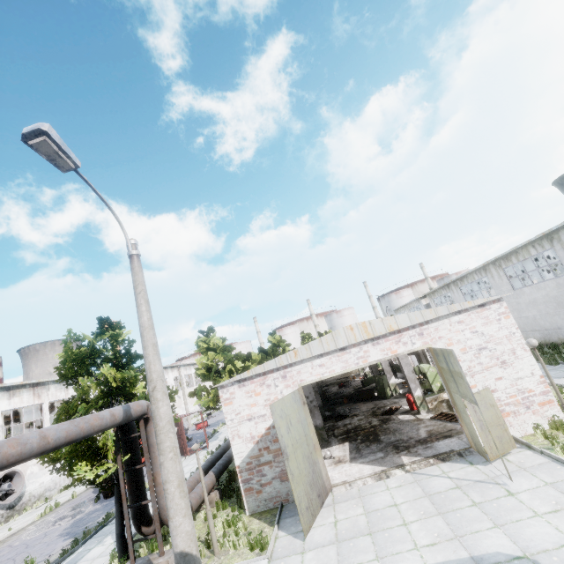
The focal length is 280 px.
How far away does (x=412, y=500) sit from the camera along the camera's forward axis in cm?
879

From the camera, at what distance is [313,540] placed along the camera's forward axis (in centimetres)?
841

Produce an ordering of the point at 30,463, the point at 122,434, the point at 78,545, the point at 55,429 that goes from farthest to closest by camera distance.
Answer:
1. the point at 30,463
2. the point at 78,545
3. the point at 122,434
4. the point at 55,429

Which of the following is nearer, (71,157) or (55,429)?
(71,157)

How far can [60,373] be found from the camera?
11.8 m

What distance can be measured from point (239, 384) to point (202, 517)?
5.79 metres

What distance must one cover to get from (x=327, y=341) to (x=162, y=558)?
8.91 metres

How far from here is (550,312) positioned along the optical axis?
70.6 feet

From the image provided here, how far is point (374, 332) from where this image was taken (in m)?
11.8

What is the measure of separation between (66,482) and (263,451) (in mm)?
26625

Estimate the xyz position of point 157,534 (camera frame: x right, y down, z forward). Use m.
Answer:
(-4.02, 8.15, 9.10)

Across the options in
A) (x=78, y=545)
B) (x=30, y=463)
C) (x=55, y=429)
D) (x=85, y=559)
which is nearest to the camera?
(x=55, y=429)

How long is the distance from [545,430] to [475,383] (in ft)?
7.61

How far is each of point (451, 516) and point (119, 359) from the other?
1343 centimetres

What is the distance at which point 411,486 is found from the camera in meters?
9.54

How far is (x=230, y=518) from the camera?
416 inches

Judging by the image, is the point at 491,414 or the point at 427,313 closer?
the point at 491,414

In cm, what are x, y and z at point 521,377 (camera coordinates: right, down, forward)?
(929, 371, 1095)

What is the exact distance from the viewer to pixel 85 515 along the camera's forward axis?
17203mm

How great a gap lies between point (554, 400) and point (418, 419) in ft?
20.4

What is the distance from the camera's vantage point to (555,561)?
5.56m

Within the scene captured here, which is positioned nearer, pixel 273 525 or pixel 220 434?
pixel 273 525

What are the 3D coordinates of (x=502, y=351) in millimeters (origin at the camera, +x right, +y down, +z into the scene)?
(8794, 2756, 11234)
